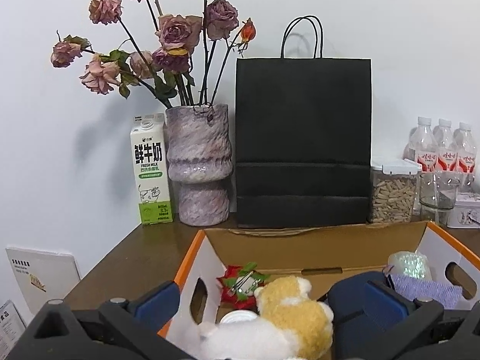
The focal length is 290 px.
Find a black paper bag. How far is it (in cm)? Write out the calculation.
Pixel: (303, 143)
Edge pixels: (235, 121), (371, 121)
Size in pixels = 371 - 235 = 136 px
True size ≈ 25.2 cm
Depth = focal length * true size / size in pixels = 290 * 25.2 / 136 = 53.7 cm
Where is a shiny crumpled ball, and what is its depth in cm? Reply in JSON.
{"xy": [408, 264], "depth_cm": 31.0}
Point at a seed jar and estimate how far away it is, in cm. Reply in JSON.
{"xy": [393, 194], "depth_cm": 54.5}
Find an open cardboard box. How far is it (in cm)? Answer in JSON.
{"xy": [312, 248], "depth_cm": 39.2}
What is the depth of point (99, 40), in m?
0.55
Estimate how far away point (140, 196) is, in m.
0.57
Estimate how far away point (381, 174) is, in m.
0.53
